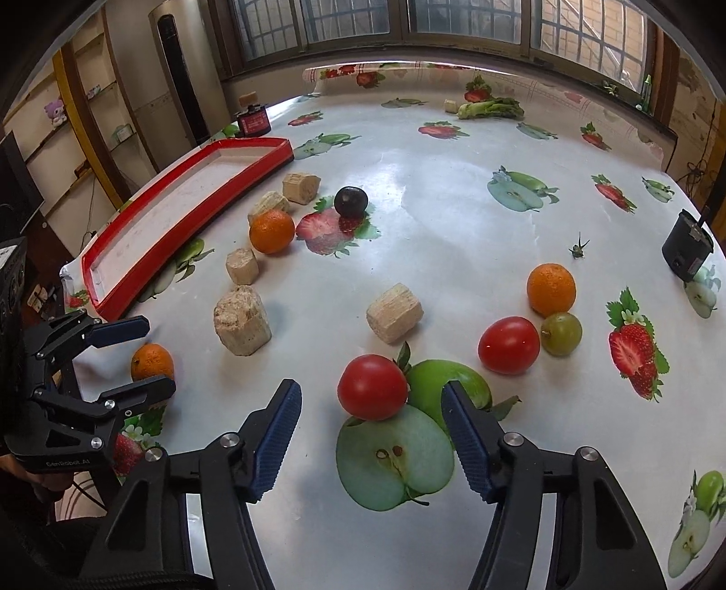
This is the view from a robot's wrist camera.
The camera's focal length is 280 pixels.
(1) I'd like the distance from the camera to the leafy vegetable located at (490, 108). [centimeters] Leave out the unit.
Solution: 36.6
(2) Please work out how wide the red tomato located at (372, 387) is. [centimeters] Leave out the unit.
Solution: 3.2
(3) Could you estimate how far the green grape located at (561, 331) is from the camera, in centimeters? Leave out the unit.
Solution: 13.1
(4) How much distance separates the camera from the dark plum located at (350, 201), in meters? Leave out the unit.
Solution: 0.212
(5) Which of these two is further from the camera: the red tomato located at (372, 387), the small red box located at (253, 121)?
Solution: small red box
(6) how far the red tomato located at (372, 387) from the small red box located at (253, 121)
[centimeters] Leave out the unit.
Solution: 50.3
